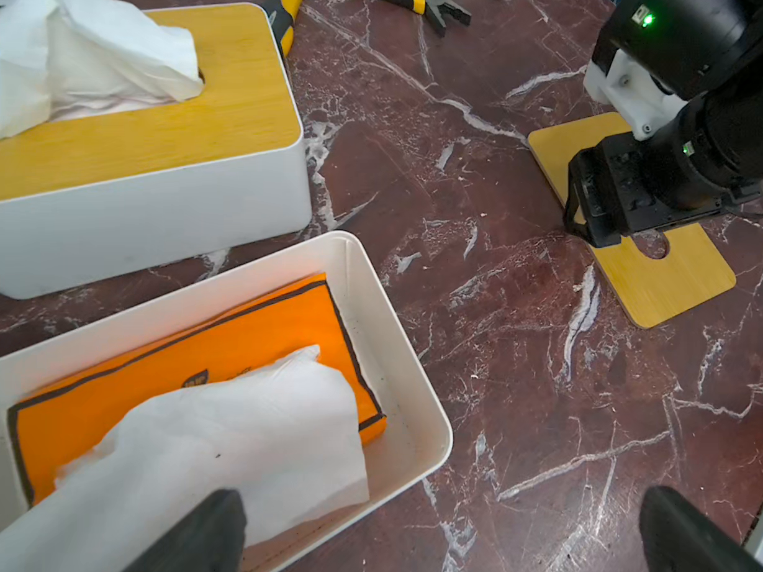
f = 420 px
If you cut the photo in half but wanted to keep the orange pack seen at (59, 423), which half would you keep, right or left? left
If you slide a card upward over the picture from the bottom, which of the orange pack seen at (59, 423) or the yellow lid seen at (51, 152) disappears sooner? the orange pack
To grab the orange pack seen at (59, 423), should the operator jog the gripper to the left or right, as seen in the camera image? left
